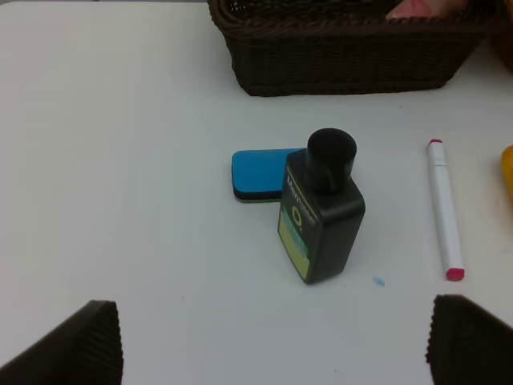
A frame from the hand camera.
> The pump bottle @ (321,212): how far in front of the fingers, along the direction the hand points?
190 millimeters
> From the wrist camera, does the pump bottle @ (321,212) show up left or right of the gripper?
Right
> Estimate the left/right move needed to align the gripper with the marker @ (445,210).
162 millimeters to the right
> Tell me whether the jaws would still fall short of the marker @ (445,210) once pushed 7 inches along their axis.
Yes
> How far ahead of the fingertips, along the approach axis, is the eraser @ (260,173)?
315 millimeters
